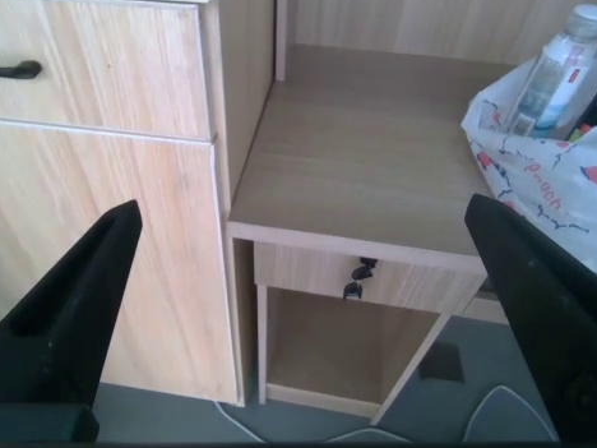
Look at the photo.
point column 450, row 170 z distance from camera (cm): 56.6
the bag seen at column 582, row 184 z distance from camera (cm): 43.9
point column 223, row 67 z distance from camera (cm): 36.9
point column 46, row 42 z distance from camera (cm): 34.1
point column 406, row 74 z distance from camera (cm): 71.2
